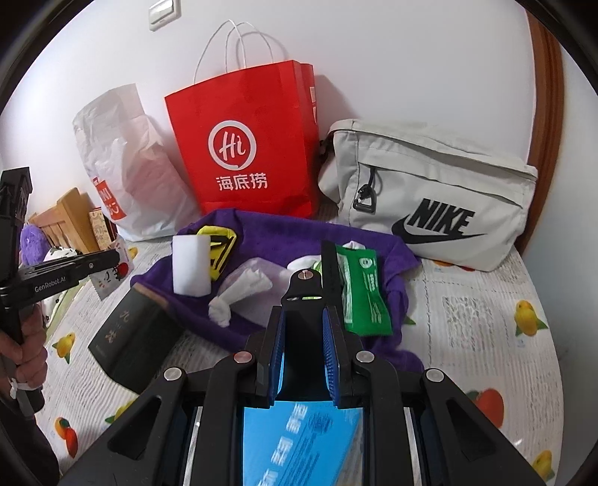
1. What depth would a depth sensor at the camera report for the green wipes packet at 364,292? Answer in mm. Roughly is fine.
Somewhere near 234 mm.
2. Depth reading at the blue tissue pack at 299,437? Answer in mm. Roughly is fine.
The blue tissue pack at 299,437 sits about 122 mm away.
3. how about the towel at 262,232, is it farther than 200 mm from the camera
Reply YES or NO.
YES
4. the depth at pixel 308,250? Answer in mm. Roughly is fine.
347 mm.
5. Can you measure pixel 431,175 to the blue tissue pack at 299,437? Answer in mm. Roughly is fine.
That's roughly 312 mm.
6. Find the distance between the fruit-print cover at 467,318 and the camera. Answer in mm. Roughly is fine.
Depth: 233 mm.
7. Determine the distance from the green wipes packet at 364,292 to the towel at 262,232. Answer in mm. Roughly is fine.
roughly 213 mm
